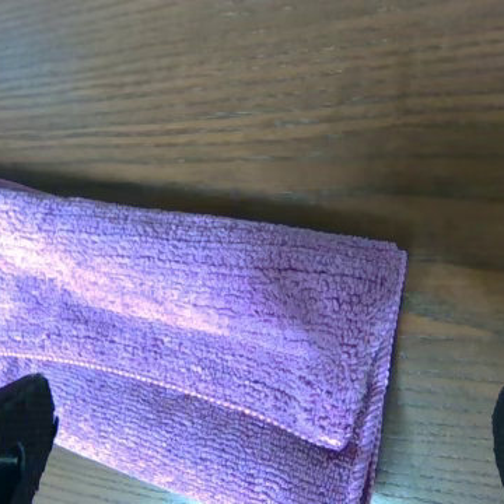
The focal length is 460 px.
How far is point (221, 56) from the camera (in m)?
0.21
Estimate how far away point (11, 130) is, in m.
0.25
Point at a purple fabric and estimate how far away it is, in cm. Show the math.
Location: (200, 324)
Edges: (79, 452), (121, 206)
Apparent span = √((121 - 79)² + (452 - 206)²) = 250 px
True span ≈ 10.0 cm
Depth = focal length · true span / apparent span = 460 · 10.0 / 250 = 18.4 cm
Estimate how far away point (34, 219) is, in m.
0.20
